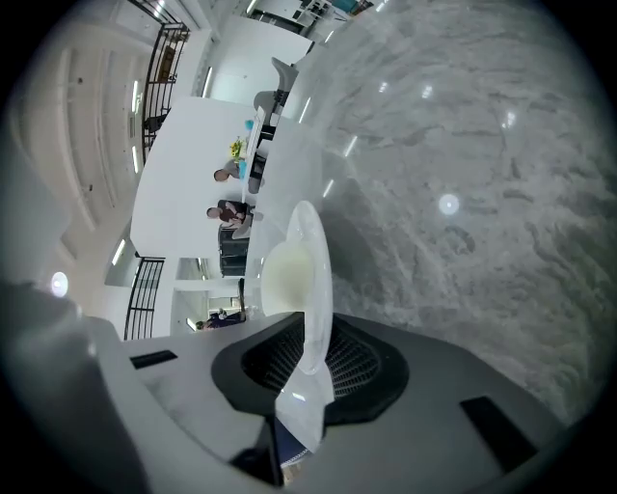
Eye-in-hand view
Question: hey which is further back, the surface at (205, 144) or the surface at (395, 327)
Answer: The surface at (205, 144)

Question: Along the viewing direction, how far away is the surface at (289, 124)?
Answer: 242 millimetres

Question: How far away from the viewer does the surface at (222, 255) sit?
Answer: 3176 millimetres

